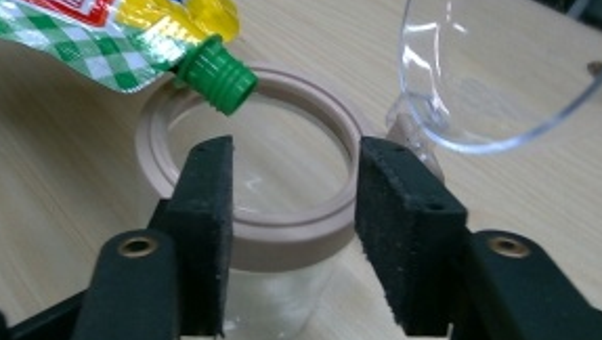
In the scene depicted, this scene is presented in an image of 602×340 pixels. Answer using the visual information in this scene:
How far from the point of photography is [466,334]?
76 mm

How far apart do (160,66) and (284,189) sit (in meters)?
0.135

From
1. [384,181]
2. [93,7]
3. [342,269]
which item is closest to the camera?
[384,181]

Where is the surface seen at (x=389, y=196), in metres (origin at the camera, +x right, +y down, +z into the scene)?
(0.016, 0.005, 0.086)

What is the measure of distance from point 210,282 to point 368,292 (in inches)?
6.39

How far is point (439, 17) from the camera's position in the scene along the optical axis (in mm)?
152

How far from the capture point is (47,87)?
0.264 metres

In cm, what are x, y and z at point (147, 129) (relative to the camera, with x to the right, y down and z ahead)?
(-4.8, -1.3, 13.7)

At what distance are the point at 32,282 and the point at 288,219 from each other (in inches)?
5.25

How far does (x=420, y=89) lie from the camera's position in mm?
151

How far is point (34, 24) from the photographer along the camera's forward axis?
116 millimetres

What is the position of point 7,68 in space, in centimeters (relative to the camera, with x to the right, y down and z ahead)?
(-18.5, -6.4, 26.7)

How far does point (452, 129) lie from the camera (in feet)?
0.451

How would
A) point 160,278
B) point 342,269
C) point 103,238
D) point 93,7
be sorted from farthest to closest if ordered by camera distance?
1. point 342,269
2. point 103,238
3. point 93,7
4. point 160,278

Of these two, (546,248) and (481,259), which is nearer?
(481,259)

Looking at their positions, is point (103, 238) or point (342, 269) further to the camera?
point (342, 269)

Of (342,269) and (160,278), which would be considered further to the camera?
(342,269)

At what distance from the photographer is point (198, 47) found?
129 millimetres

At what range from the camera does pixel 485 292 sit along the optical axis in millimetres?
67

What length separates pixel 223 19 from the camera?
0.162 m

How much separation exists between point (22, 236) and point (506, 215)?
26.2cm

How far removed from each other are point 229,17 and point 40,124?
0.480 feet

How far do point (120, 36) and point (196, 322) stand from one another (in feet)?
0.279
